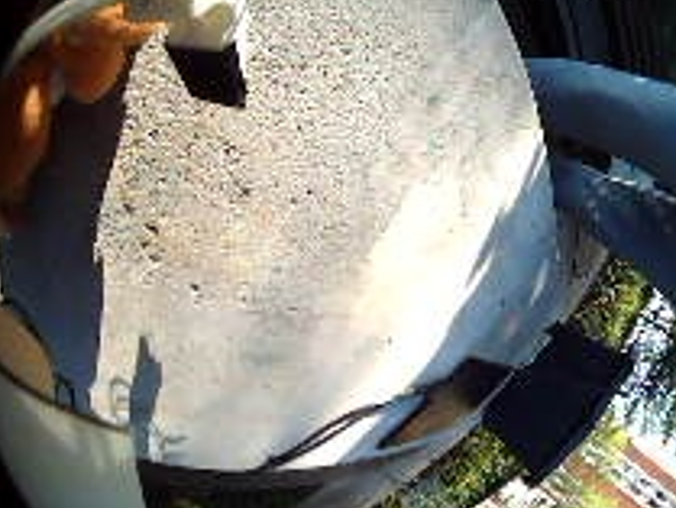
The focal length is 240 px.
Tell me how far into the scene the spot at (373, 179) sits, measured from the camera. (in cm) Measured from the camera, the spot at (373, 179) is 15.2 centimetres away.
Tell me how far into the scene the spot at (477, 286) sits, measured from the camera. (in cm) Measured from the camera, the spot at (477, 286) is 25.5 centimetres away.
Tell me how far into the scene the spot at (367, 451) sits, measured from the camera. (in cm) Measured from the camera, the spot at (367, 451) is 37.7 centimetres away.
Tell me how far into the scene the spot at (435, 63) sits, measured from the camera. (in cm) Measured from the camera, the spot at (435, 63) is 12.7 centimetres away.
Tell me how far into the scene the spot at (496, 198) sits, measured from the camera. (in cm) Measured from the camera, the spot at (496, 198) is 20.6 centimetres away.
